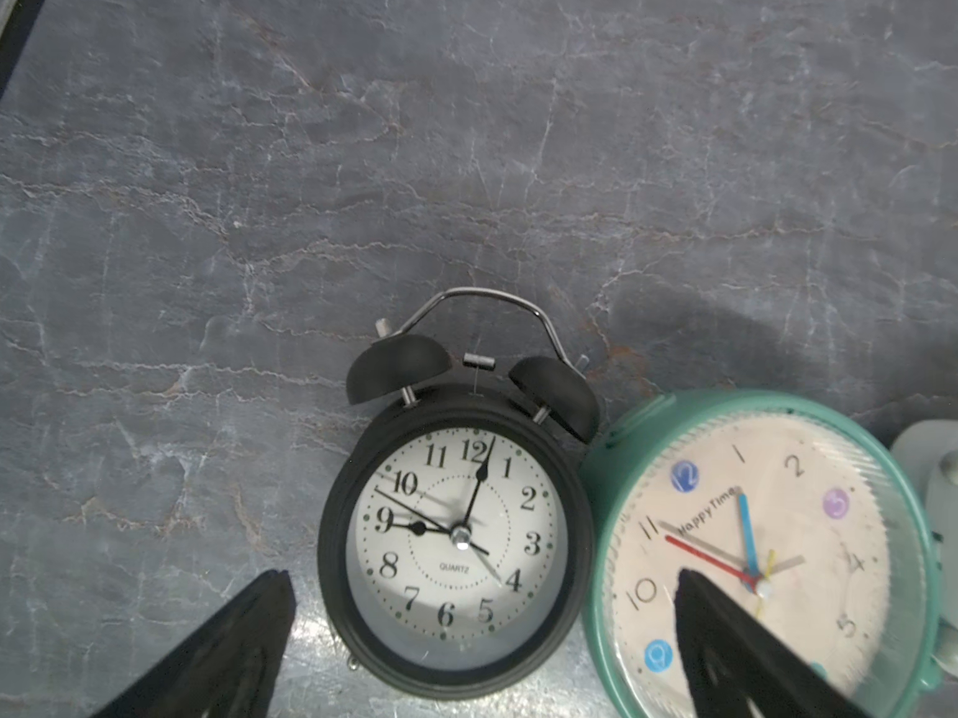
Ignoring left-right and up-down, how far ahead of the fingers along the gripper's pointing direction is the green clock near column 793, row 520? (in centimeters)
The green clock near column 793, row 520 is 4 cm ahead.
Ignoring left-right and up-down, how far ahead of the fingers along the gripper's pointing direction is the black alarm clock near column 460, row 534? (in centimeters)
The black alarm clock near column 460, row 534 is 3 cm ahead.
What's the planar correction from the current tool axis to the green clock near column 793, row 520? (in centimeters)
It's 11 cm to the right and 3 cm down in the gripper's frame.
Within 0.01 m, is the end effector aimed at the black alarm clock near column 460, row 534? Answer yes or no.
No
